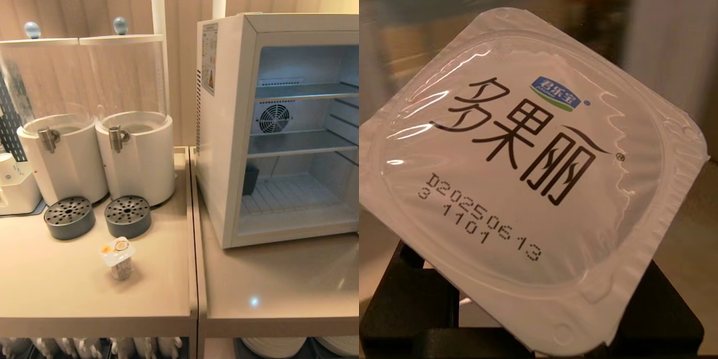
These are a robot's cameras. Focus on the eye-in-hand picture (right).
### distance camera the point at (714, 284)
~4.9 feet

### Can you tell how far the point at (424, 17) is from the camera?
~1.5 feet

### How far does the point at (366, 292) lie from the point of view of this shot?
~1.2 feet

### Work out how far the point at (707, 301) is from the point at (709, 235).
~1.2 feet

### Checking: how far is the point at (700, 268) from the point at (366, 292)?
~4.9 feet

